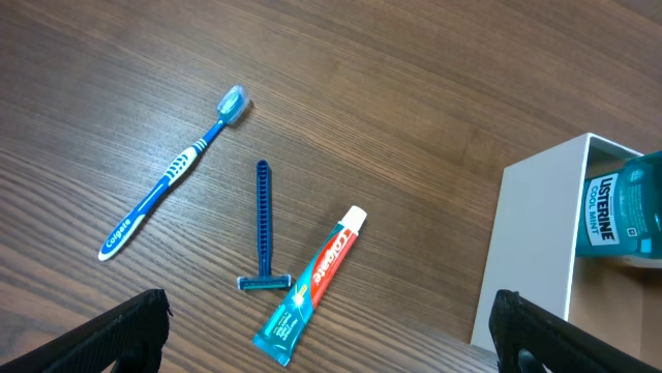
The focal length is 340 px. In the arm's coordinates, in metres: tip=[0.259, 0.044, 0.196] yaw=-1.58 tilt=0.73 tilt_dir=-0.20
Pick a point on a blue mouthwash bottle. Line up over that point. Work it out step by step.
Blue mouthwash bottle: pixel (622, 207)
Going straight down, the gripper lands at: (291, 286)
Gap right in the picture ~ 0.236 m
Gap up in the picture ~ 0.058 m
Picture right, in the arm's axes = (cos(yaw), sin(yaw)) = (cos(-1.58), sin(-1.58)) = (-0.009, -1.000)
Picture up, in the arm's axes = (-sin(yaw), cos(yaw)) = (1.000, -0.009)
Move = gap right * picture right + gap up * picture up = 0.236 * (-0.009, -1.000) + 0.058 * (1.000, -0.009) = (0.056, -0.237) m
New position = tip + move = (0.259, 0.044) + (0.056, -0.237) = (0.315, -0.193) m
Length of the move = sqrt(0.056**2 + (-0.237)**2) = 0.244 m
Lined up before the move (within 0.02 m)? 0.244 >= 0.02, so no
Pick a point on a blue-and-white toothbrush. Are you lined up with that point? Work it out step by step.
Blue-and-white toothbrush: pixel (233, 104)
Going straight down, the gripper lands at: (291, 286)
Gap right in the picture ~ -0.058 m
Gap up in the picture ~ 0.158 m
Picture right, in the arm's axes = (cos(yaw), sin(yaw)) = (cos(-1.58), sin(-1.58)) = (-0.009, -1.000)
Picture up, in the arm's axes = (-sin(yaw), cos(yaw)) = (1.000, -0.009)
Move = gap right * picture right + gap up * picture up = -0.058 * (-0.009, -1.000) + 0.158 * (1.000, -0.009) = (0.159, 0.057) m
New position = tip + move = (0.259, 0.044) + (0.159, 0.057) = (0.418, 0.101) m
Length of the move = sqrt(0.159**2 + 0.057**2) = 0.169 m
Lined up (within 0.02 m)? 0.169 >= 0.02, so no
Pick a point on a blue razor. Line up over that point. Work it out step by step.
Blue razor: pixel (267, 281)
Going straight down, the gripper lands at: (291, 286)
Gap right in the picture ~ -0.020 m
Gap up in the picture ~ 0.004 m
Picture right, in the arm's axes = (cos(yaw), sin(yaw)) = (cos(-1.58), sin(-1.58)) = (-0.009, -1.000)
Picture up, in the arm's axes = (-sin(yaw), cos(yaw)) = (1.000, -0.009)
Move = gap right * picture right + gap up * picture up = -0.020 * (-0.009, -1.000) + 0.004 * (1.000, -0.009) = (0.004, 0.020) m
New position = tip + move = (0.259, 0.044) + (0.004, 0.020) = (0.263, 0.064) m
Length of the move = sqrt(0.004**2 + 0.020**2) = 0.02040 m
Lined up before the move (within 0.02 m)? 0.02040 >= 0.02, so no
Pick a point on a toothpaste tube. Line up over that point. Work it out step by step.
Toothpaste tube: pixel (279, 335)
Going straight down, the gripper lands at: (291, 286)
Gap right in the picture ~ -0.008 m
Gap up in the picture ~ -0.038 m
Picture right, in the arm's axes = (cos(yaw), sin(yaw)) = (cos(-1.58), sin(-1.58)) = (-0.009, -1.000)
Picture up, in the arm's axes = (-sin(yaw), cos(yaw)) = (1.000, -0.009)
Move = gap right * picture right + gap up * picture up = -0.008 * (-0.009, -1.000) + (-0.038) * (1.000, -0.009) = (-0.038, 0.008) m
New position = tip + move = (0.259, 0.044) + (-0.038, 0.008) = (0.221, 0.052) m
Length of the move = sqrt((-0.038)**2 + 0.008**2) = 0.039 m
Lined up before the move (within 0.02 m)? 0.039 >= 0.02, so no
